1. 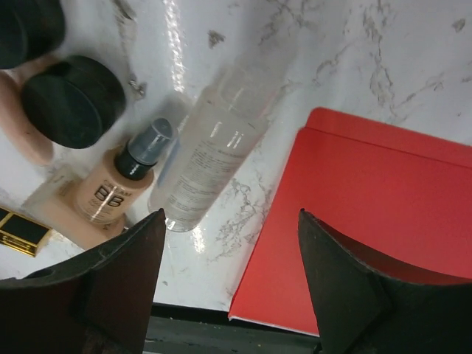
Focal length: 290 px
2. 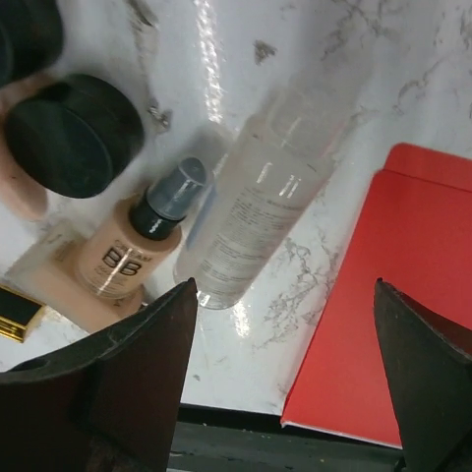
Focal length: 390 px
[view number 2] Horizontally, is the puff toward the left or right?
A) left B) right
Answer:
A
